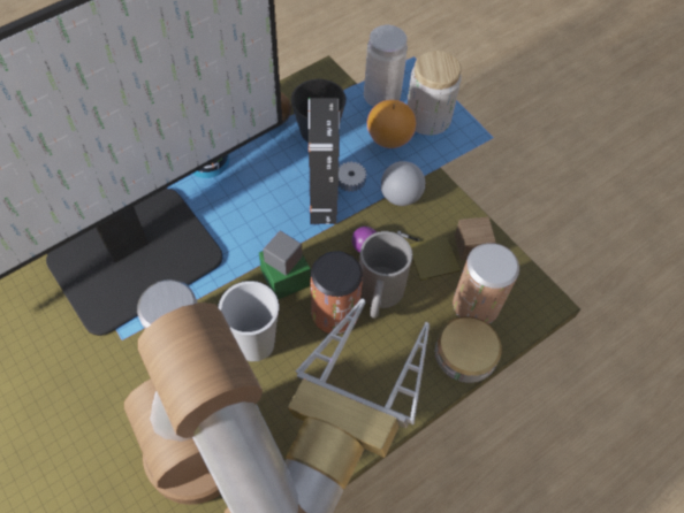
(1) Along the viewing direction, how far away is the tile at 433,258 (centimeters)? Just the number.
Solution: 105.7
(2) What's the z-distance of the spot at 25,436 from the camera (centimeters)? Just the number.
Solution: 91.0
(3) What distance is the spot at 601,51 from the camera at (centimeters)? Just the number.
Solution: 214.9
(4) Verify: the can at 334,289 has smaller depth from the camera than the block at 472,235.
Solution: yes
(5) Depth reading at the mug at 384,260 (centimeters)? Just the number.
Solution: 103.0
